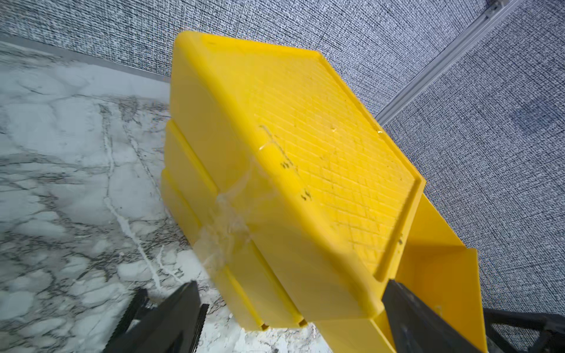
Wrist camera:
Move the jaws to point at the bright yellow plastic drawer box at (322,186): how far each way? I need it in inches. Right by 0.9 inches; up by 1.0 inches.
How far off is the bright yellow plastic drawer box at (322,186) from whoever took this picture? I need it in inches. 5.2 inches.
